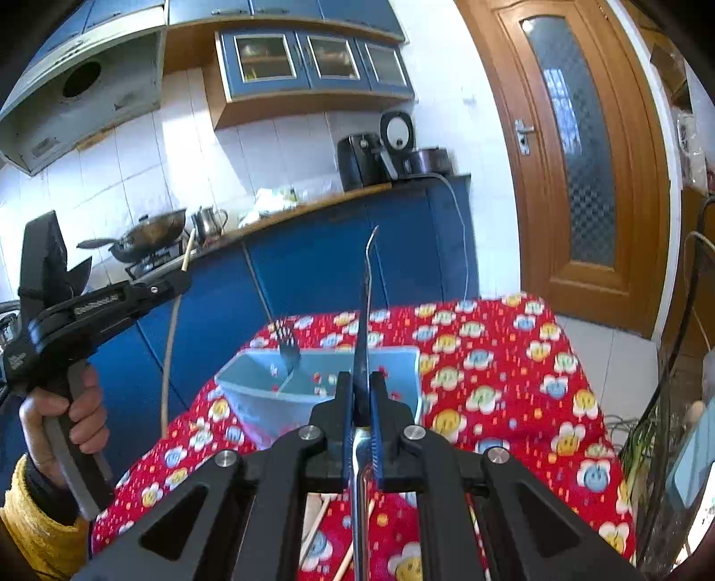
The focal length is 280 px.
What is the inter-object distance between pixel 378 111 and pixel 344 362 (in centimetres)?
175.3

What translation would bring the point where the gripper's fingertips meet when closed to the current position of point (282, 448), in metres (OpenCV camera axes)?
(-0.023, 0.004, -0.059)

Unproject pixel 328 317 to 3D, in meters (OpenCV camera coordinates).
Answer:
(-0.060, 0.014, 0.551)

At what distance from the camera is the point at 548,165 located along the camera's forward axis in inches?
36.56

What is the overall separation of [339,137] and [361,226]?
78.9cm

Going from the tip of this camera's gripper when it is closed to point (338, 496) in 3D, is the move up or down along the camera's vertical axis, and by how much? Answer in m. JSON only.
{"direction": "down", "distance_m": 0.134}

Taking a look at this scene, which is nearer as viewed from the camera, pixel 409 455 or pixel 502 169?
pixel 409 455

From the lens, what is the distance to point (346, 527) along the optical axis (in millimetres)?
176

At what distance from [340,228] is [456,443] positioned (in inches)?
31.72

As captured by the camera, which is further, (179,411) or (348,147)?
(348,147)

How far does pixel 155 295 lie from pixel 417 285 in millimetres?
1146

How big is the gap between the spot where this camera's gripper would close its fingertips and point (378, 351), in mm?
106

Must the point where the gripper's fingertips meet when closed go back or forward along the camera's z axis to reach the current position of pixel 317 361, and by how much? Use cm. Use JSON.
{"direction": "forward", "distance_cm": 12.9}

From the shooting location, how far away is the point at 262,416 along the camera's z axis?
0.225 m

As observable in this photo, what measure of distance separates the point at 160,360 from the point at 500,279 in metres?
1.679

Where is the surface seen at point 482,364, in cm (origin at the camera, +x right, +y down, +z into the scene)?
(15.7, 6.8, 31.9)

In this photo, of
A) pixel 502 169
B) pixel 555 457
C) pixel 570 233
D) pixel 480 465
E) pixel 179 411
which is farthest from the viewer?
pixel 502 169

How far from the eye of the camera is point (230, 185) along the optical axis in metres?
1.075

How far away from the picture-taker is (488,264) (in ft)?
4.892

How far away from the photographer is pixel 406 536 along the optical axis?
159mm

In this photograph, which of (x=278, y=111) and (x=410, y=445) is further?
(x=278, y=111)

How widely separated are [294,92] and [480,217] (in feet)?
3.824

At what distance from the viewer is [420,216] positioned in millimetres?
1157

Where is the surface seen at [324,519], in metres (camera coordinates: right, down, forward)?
(-0.030, 0.182, 0.186)

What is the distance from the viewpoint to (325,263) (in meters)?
0.905

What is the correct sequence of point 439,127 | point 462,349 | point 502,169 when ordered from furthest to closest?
point 439,127, point 502,169, point 462,349

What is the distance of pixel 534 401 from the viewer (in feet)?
0.782
